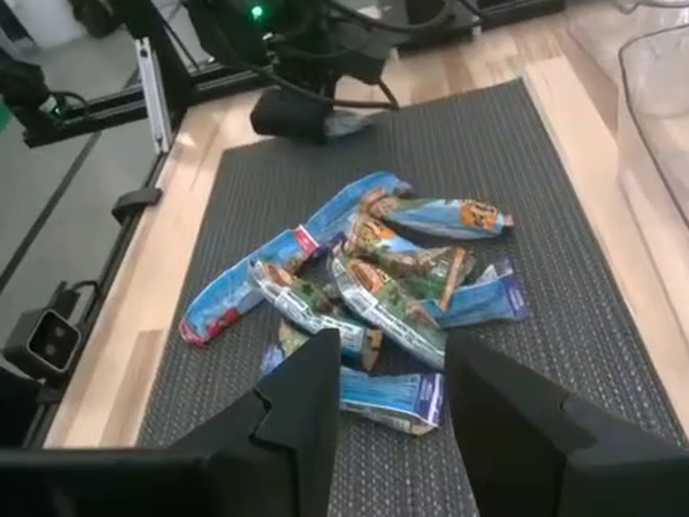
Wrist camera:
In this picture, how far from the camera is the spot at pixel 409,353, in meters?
0.350 meters.
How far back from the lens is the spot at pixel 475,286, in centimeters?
34.7 centimeters.
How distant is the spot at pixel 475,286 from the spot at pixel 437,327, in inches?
1.8 inches.
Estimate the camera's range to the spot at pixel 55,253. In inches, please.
81.0 inches.
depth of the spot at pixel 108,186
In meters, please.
2.304 meters.
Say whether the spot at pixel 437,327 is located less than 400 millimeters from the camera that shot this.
Yep.
